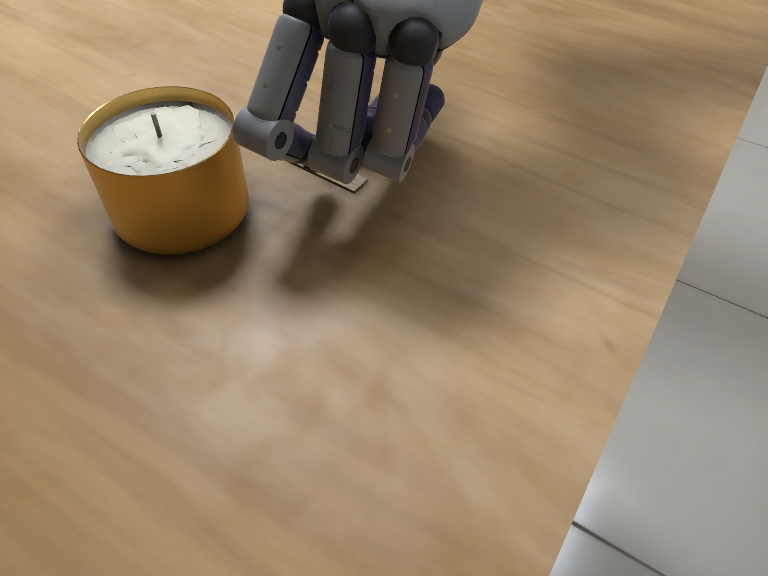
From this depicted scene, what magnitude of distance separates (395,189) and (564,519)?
17.1cm

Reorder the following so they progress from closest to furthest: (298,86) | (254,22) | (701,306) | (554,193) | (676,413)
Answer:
(298,86) < (554,193) < (254,22) < (676,413) < (701,306)

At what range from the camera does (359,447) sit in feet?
0.698

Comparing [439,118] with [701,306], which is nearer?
[439,118]

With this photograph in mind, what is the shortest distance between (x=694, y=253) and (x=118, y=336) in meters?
1.346

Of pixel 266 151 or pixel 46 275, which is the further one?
pixel 46 275

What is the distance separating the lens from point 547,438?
217mm

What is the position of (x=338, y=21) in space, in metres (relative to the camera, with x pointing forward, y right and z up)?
(0.215, -0.016, 0.095)

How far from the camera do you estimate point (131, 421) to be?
0.712ft

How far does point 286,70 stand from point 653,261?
0.180 metres

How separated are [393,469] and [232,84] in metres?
0.256

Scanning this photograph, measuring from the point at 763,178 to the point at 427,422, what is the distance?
5.299ft

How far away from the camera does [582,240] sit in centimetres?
28.2

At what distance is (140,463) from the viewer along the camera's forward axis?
207mm

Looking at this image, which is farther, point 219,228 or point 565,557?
point 565,557

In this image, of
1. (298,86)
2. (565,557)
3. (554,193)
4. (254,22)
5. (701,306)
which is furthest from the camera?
(701,306)

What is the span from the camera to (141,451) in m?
0.210

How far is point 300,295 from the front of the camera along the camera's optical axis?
0.842 feet

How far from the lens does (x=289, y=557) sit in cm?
18.9

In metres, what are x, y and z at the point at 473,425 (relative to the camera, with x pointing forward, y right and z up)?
(0.219, 0.033, -0.050)

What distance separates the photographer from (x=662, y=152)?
32.7 cm

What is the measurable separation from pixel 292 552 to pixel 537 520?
0.080 metres

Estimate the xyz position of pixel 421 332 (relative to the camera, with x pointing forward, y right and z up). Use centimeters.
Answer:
(24.6, 1.5, -1.8)
